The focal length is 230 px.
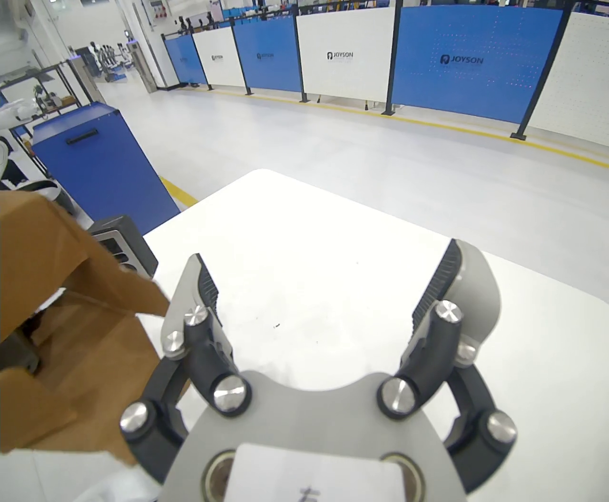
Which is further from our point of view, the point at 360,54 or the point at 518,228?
the point at 360,54

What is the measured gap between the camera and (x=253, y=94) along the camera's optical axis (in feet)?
13.623

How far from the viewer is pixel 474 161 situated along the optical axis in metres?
2.053

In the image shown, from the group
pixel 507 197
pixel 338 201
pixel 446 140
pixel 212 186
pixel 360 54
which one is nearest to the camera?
pixel 338 201

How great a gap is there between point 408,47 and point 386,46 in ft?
0.871

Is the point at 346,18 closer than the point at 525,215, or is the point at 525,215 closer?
the point at 525,215

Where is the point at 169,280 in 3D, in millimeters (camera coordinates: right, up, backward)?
(-316, -81, -486)

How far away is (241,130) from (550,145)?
3.447m

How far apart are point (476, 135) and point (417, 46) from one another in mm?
1120

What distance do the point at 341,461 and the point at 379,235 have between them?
530 millimetres

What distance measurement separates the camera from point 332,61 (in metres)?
2.890

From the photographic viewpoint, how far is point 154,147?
9.159ft

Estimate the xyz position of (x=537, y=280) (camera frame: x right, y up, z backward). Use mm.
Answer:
(439, -71, -434)

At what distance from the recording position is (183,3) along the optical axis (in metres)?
3.859

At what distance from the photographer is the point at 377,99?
9.476 feet

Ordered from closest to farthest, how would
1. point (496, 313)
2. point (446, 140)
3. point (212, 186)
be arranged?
point (496, 313) < point (212, 186) < point (446, 140)

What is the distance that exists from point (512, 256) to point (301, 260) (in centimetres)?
144.3

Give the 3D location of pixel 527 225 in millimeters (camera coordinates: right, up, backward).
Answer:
(1421, 125, -1480)

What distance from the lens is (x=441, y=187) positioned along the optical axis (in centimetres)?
181.9

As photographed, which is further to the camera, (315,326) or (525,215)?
(525,215)

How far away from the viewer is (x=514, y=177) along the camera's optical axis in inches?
72.88

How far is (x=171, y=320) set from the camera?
83 millimetres

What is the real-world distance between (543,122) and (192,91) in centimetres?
591.3
